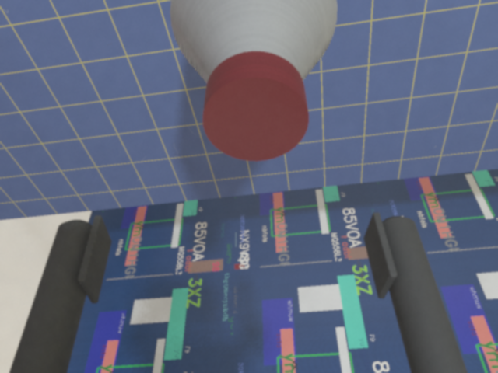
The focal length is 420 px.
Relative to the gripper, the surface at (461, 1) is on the right.
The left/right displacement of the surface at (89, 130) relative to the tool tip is 13.4 centimetres left.
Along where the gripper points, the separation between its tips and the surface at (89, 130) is 22.5 centimetres.
